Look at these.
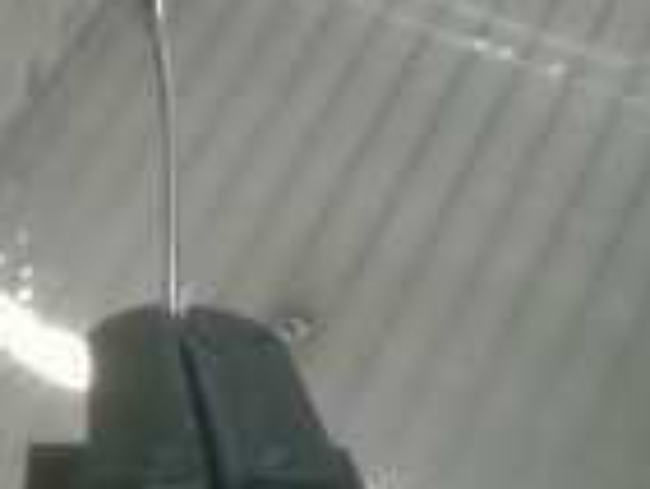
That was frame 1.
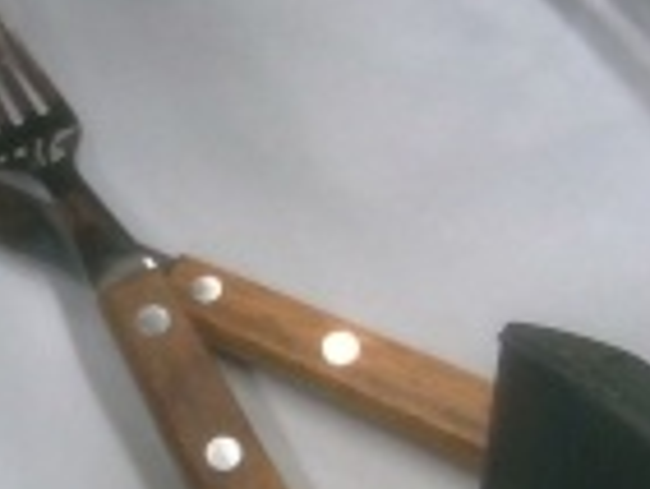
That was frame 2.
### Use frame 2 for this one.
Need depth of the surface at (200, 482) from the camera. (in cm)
Approximately 16.2cm

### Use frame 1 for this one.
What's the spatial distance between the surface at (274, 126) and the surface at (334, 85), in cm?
Approximately 1.6cm

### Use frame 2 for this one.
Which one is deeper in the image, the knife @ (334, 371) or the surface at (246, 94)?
The surface at (246, 94)

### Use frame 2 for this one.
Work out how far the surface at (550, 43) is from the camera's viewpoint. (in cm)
Approximately 25.0cm

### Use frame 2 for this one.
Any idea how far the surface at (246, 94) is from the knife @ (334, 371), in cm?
Approximately 7.9cm

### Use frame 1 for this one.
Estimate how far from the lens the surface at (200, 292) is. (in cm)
Approximately 20.1cm

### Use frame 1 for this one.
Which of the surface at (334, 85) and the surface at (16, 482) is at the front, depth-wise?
The surface at (16, 482)

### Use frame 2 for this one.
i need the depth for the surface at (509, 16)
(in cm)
Approximately 25.4cm

